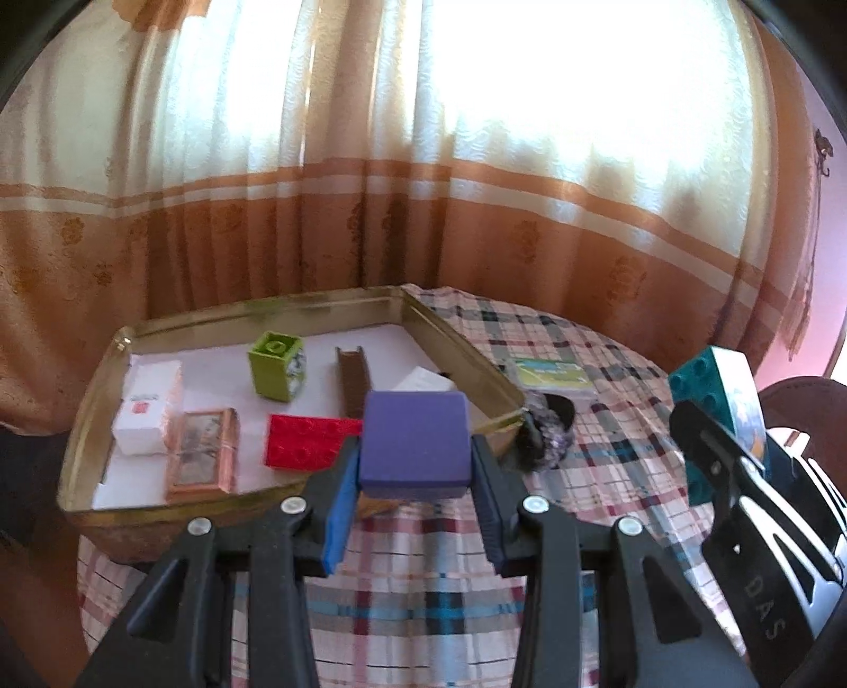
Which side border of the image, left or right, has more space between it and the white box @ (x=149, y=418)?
Right
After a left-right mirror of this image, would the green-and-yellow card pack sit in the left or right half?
Left
